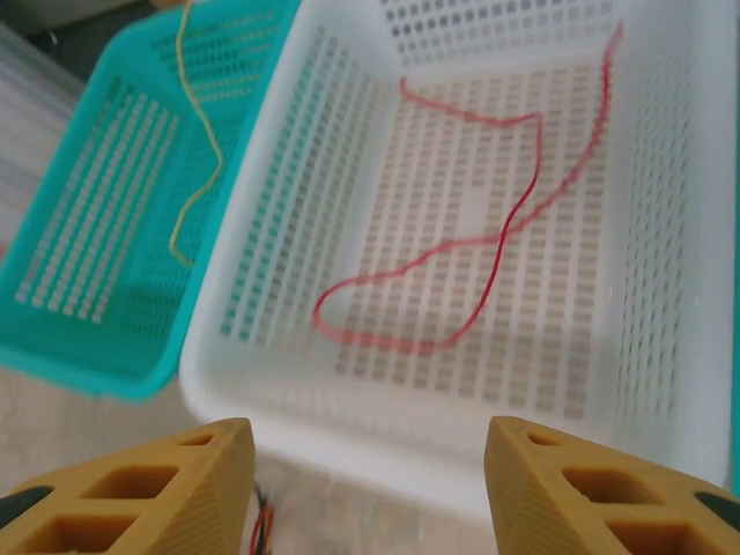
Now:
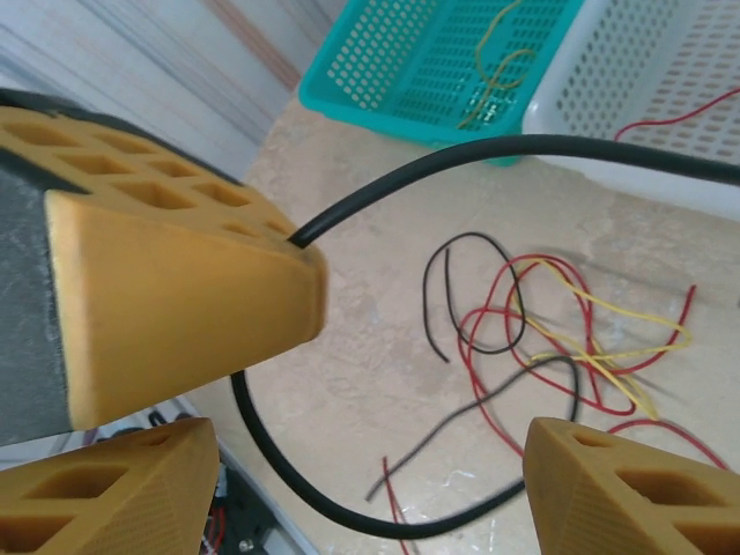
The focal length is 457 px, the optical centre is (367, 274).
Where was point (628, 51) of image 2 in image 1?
[310, 233]
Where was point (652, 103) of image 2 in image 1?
[358, 275]
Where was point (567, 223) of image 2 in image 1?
hidden
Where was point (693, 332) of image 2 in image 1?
out of view
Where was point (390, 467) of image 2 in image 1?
out of view
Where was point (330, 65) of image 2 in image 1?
[15, 289]
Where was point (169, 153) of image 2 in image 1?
moved
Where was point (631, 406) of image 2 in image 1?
out of view
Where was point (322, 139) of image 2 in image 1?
hidden
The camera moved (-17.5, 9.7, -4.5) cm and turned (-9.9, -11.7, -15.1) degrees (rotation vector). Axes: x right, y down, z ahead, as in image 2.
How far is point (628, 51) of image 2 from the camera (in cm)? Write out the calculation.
In image 1: (310, 233)
Lens distortion: small
Corrected for the turn = (310, 233) rotated by (9.9, 11.7, 15.1) degrees = (426, 151)
Disparity in x = 426 - 628 = -202 px
Pixels from centre = 426 - 367 = 59 px
Depth = (focal length * move right - pixels from centre * move ahead) / disparity = (457 * (-17.5) - 59 * (-4.5)) / (-202) = (-7997.5 - (-265.5)) / (-202) = -7732 / (-202) = 38.3 cm
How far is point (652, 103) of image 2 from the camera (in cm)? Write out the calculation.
In image 1: (358, 275)
Lens distortion: small
Corrected for the turn = (358, 275) rotated by (9.9, 11.7, 15.1) degrees = (463, 205)
Disparity in x = 463 - 652 = -189 px
Pixels from centre = 463 - 367 = 96 px
Depth = (focal length * move right - pixels from centre * move ahead) / disparity = (457 * (-17.5) - 96 * (-4.5)) / (-189) = (-7997.5 - (-432)) / (-189) = -7565.5 / (-189) = 40.0 cm
